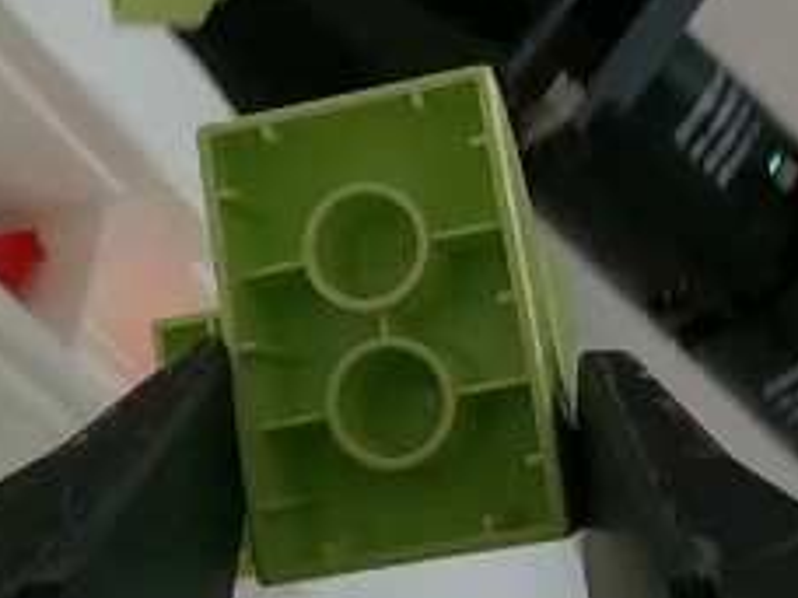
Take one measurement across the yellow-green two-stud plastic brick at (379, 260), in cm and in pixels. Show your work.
Actual size ≈ 4.9 cm
Opposite edges: (353, 95), (427, 557)
Size in the image = √((427 - 353)² + (557 - 95)²) = 468 px
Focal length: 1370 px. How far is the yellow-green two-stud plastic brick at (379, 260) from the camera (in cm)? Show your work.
Depth = focal length · actual size / size in the image = 1370 · 4.9 / 468 = 14.3 cm
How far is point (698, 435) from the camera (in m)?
0.115
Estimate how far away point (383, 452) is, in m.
0.136
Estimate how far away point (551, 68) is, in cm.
27.5
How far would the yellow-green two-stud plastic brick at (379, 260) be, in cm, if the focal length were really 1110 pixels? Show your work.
Depth = focal length · actual size / size in the image = 1110 · 4.9 / 468 = 11.6 cm
